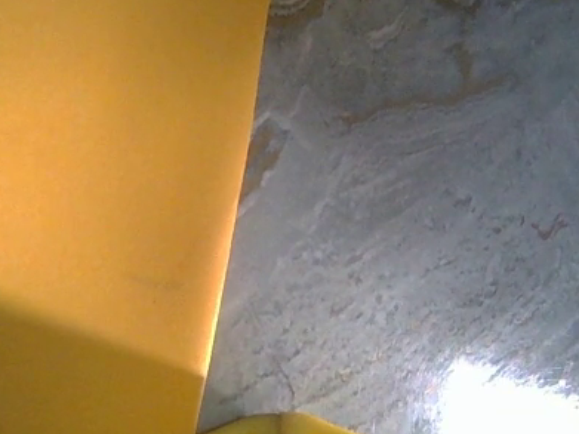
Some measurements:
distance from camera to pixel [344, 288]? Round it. 0.10 m
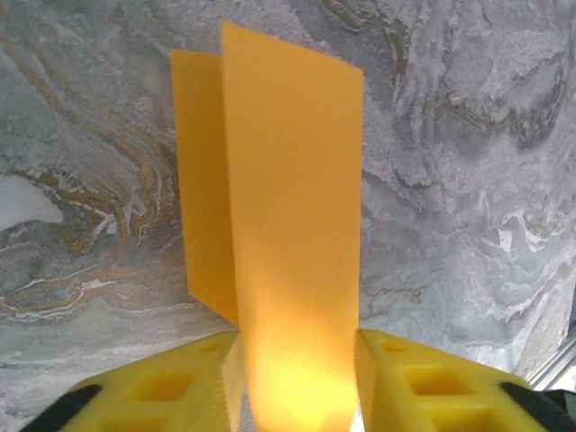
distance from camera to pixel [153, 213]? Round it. 0.14 m
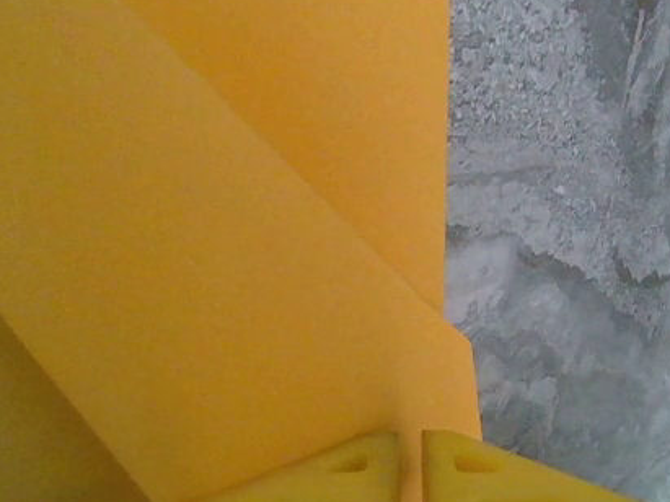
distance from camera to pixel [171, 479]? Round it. 0.07 m
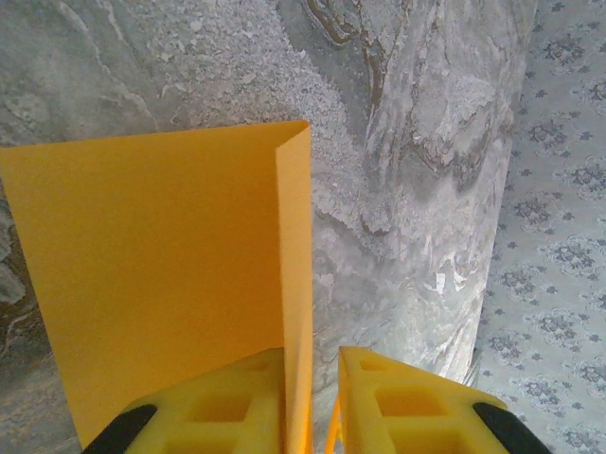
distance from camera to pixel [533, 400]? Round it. 0.59 m
